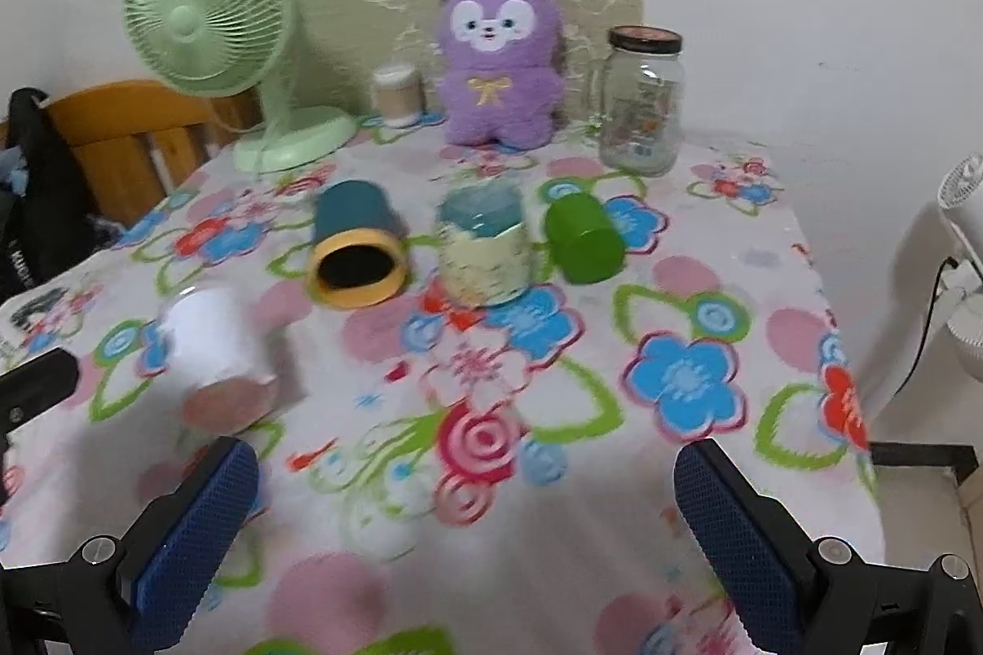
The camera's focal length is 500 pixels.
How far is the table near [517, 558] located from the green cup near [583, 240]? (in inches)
approx 8.2 in
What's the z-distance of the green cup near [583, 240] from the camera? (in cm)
That's 33.2 cm.
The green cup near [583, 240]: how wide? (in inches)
Probably around 2.0 in.
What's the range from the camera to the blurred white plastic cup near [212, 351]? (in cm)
I'd estimate 24.8 cm.
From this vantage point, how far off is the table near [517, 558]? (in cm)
The camera is 21.4 cm from the table near [517, 558].
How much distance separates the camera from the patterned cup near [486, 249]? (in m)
0.310 m from the camera.
